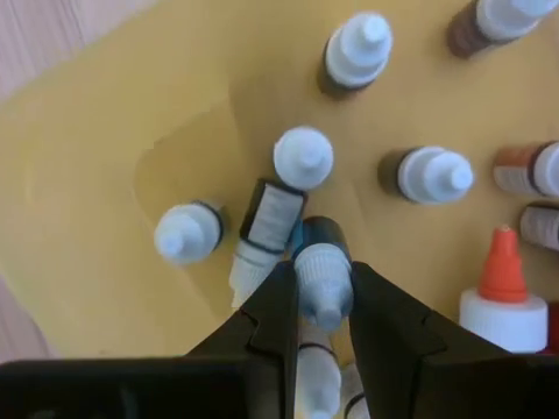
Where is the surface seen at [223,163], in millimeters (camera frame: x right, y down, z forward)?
(-21, -17, 145)

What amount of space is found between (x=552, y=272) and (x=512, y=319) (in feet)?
0.15

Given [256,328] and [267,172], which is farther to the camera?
[267,172]

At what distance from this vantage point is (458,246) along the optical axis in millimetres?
149

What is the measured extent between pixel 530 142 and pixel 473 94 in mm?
30

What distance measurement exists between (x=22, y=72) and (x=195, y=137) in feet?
0.22

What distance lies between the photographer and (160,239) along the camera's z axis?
0.10 meters

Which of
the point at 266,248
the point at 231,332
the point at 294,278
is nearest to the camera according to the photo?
the point at 231,332

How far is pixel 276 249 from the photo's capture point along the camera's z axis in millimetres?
129

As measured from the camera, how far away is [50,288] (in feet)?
0.49

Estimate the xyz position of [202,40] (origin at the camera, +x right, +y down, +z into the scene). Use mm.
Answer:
(-28, -62, 140)

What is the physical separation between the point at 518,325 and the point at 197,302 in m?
0.12

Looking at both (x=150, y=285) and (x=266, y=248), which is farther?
(x=150, y=285)

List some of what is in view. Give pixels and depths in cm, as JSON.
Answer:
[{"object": "food coloring", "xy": [430, 175], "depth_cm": 10.4}]

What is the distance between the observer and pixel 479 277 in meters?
0.15

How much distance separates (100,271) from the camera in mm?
149

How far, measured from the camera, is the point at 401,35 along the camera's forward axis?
14.0 cm

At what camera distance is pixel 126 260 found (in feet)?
0.49
